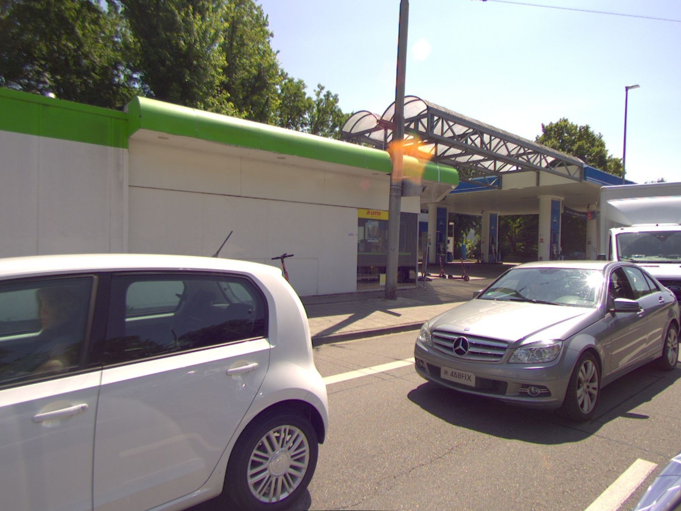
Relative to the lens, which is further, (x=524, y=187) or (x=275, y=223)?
(x=524, y=187)

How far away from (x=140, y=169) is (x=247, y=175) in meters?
2.36

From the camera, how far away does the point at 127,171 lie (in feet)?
27.4

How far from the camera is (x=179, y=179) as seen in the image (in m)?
9.06

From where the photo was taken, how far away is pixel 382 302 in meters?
11.0

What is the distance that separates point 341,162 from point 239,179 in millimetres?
2454

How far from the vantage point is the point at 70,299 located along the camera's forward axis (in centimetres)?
213

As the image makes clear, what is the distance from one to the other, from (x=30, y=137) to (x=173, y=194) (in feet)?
8.44

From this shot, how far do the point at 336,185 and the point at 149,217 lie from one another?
4982 millimetres

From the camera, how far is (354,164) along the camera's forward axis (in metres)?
10.6

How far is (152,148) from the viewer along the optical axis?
8.72 metres

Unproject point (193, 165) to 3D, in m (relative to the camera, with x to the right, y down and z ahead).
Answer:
(-3.20, -1.90, 9.24)

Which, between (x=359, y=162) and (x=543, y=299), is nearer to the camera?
(x=543, y=299)

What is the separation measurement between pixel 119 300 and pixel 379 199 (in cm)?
1059

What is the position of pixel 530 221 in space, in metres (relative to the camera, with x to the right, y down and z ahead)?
(21.88, -3.76, 48.45)

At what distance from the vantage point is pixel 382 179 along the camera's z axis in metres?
12.8

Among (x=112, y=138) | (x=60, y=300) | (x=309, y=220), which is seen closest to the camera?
(x=60, y=300)

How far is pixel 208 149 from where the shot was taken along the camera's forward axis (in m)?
9.35

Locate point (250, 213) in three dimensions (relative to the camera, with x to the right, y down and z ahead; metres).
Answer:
(-2.18, -0.98, 10.16)

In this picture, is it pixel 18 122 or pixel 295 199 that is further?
pixel 295 199

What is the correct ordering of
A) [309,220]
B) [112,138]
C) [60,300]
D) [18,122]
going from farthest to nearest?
[309,220], [112,138], [18,122], [60,300]

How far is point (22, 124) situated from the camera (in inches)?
283

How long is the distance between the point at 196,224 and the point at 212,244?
56 cm
